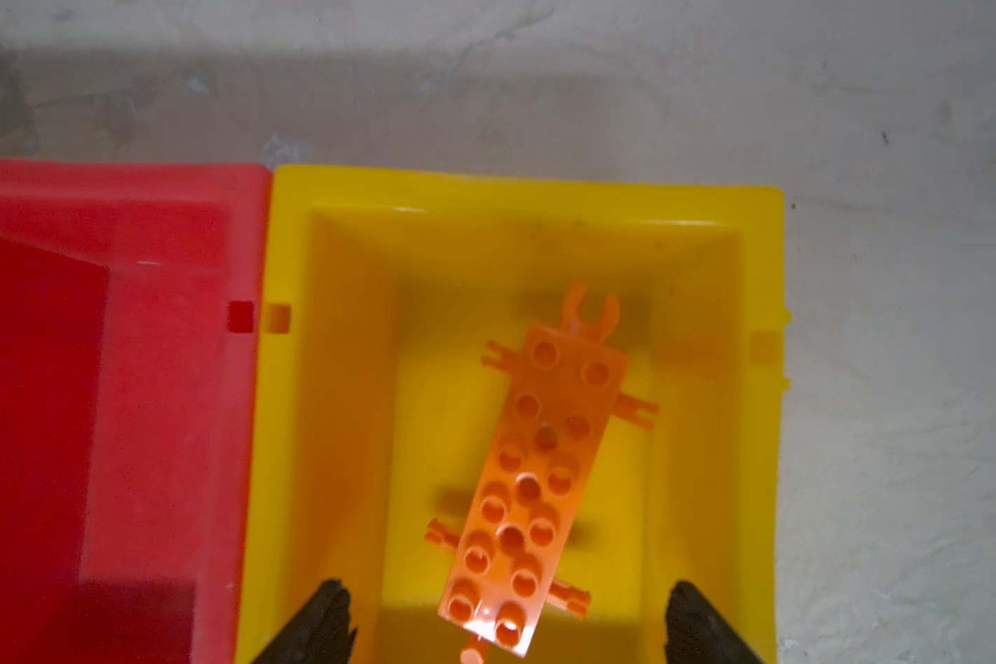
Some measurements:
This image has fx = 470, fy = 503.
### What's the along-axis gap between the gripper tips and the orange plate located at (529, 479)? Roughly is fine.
5 cm from the fingertips.

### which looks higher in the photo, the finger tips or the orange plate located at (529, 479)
In the photo, the orange plate located at (529, 479) appears higher than the finger tips.

